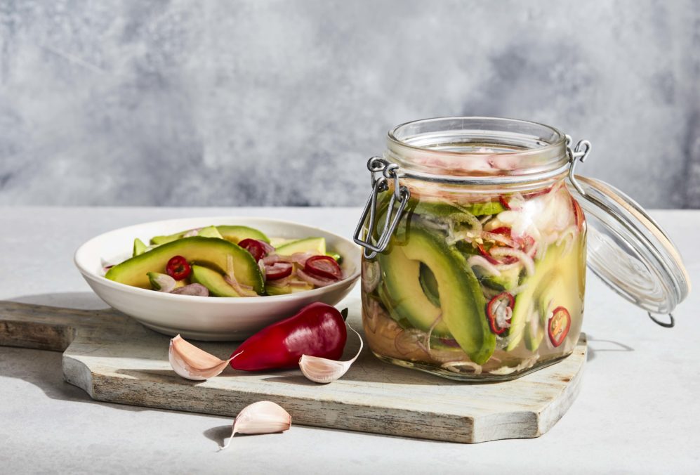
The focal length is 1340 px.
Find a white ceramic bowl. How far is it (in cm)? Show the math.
Location: (201, 307)
Endpoints: (87, 282), (352, 284)
Apparent size = √((352 - 87)² + (284 - 282)²) = 265 px
Physical size ≈ 14.6 cm
Distance from the camera = focal length · physical size / apparent size = 1340 · 14.6 / 265 = 73.8 cm
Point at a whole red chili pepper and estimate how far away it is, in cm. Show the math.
Location: (295, 340)
Endpoints: (232, 362), (344, 322)
Apparent size = √((344 - 232)² + (362 - 322)²) = 119 px
Physical size ≈ 6.3 cm
Distance from the camera = focal length · physical size / apparent size = 1340 · 6.3 / 119 = 70.9 cm
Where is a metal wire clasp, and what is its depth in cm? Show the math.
Location: (372, 206)
Endpoints: (371, 258), (389, 161)
Apparent size = √((389 - 371)² + (258 - 161)²) = 99 px
Physical size ≈ 5.1 cm
Distance from the camera = focal length · physical size / apparent size = 1340 · 5.1 / 99 = 69.0 cm
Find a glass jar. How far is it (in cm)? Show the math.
Location: (473, 249)
Endpoints: (465, 379), (481, 117)
Apparent size = √((481 - 465)² + (379 - 117)²) = 262 px
Physical size ≈ 13.4 cm
Distance from the camera = focal length · physical size / apparent size = 1340 · 13.4 / 262 = 68.5 cm
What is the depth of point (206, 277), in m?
0.744
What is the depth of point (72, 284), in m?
0.926
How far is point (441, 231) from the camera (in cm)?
67.5
